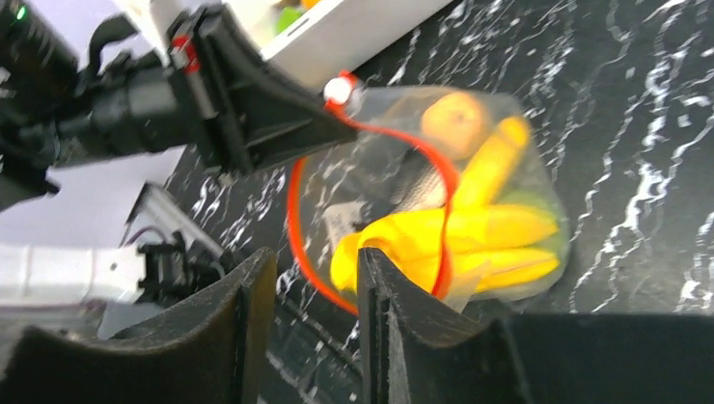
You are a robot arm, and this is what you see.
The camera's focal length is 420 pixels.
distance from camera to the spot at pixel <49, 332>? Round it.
4 centimetres, roughly.

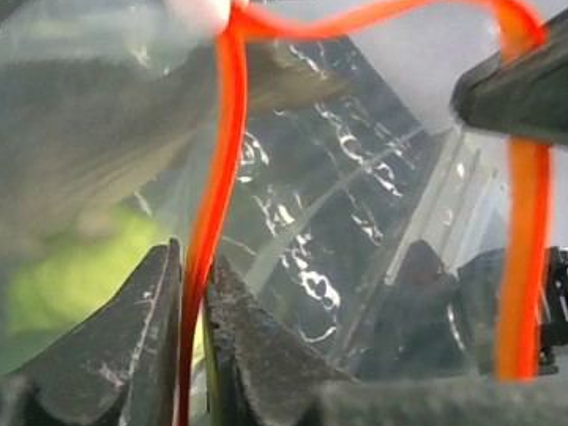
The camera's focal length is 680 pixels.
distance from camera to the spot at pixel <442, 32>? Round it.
72 centimetres, roughly.

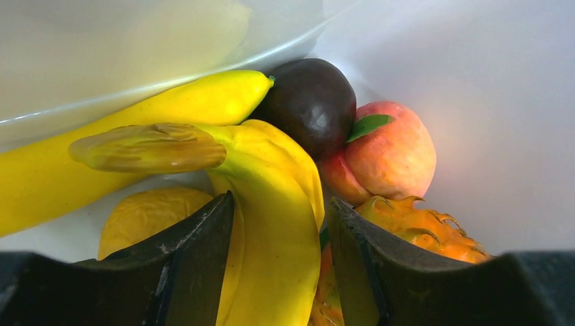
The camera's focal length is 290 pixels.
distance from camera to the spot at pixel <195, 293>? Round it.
9 centimetres, roughly.

